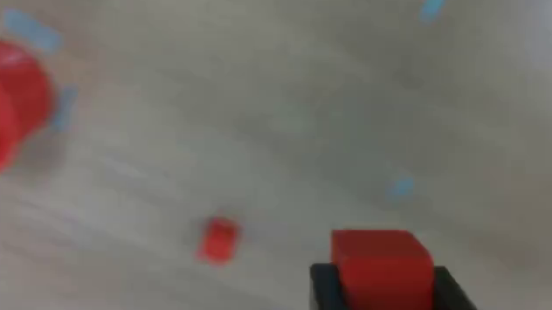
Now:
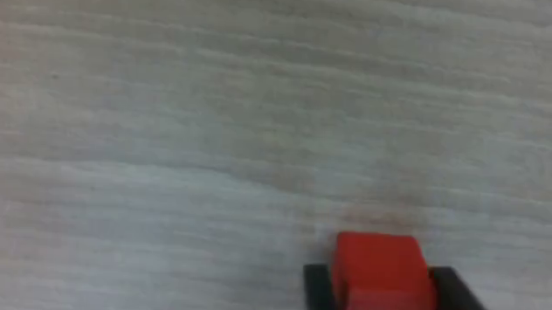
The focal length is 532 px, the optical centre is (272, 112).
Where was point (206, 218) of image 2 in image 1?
[157, 200]
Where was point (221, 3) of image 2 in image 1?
[186, 132]
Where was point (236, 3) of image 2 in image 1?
[191, 133]
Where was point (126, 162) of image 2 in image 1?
[135, 171]
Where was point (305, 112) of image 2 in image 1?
[203, 175]
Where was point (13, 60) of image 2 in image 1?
[111, 126]
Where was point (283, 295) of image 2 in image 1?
[175, 239]
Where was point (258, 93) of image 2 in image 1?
[189, 164]
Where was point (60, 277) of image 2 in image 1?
[95, 204]
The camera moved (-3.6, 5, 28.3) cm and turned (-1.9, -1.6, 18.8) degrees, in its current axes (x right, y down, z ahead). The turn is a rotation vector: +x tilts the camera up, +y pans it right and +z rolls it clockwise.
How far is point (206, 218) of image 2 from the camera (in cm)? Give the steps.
In image 1: (157, 200)
Lens distortion: small
Corrected for the turn = (157, 200) rotated by (1.9, 1.6, -18.8) degrees = (204, 211)
Parallax in y = 211 - 218 = -7 px, too small to triangulate
Depth by eye ≈ 16.9 cm
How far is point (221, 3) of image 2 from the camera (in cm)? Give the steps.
In image 1: (186, 132)
Lens distortion: small
Corrected for the turn = (186, 132) rotated by (1.9, 1.6, -18.8) degrees = (209, 139)
Parallax in y = 139 - 3 = 136 px
Pixels from centre = 139 - 112 = 27 px
Depth = (focal length · move down - pixels from centre · move ahead) / parallax = (532 · 5 - 27 · 28.3) / 136 = (2660 - 764.1) / 136 = 1895.9 / 136 = 13.9 cm
